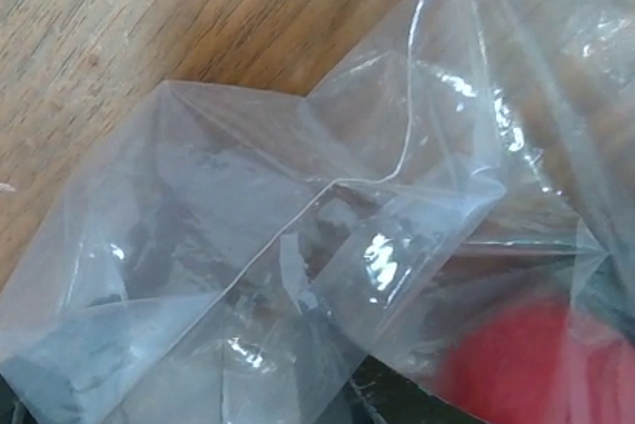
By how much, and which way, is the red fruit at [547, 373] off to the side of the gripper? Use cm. Right 6.9 cm.
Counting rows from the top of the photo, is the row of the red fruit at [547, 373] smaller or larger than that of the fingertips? Larger.
